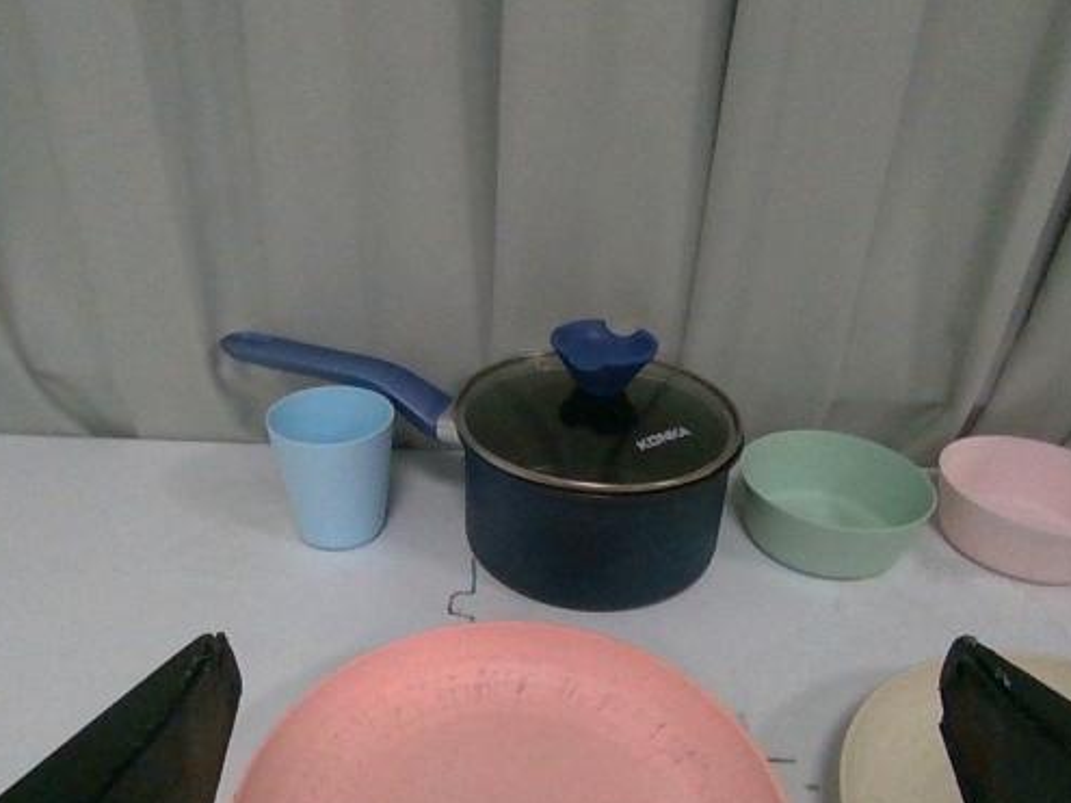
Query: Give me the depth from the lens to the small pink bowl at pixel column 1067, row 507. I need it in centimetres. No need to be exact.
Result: About 58 cm
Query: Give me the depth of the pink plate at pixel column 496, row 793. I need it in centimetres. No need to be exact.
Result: About 39 cm
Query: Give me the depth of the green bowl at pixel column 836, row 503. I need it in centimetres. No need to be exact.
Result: About 59 cm
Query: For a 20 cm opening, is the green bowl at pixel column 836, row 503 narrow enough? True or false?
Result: True
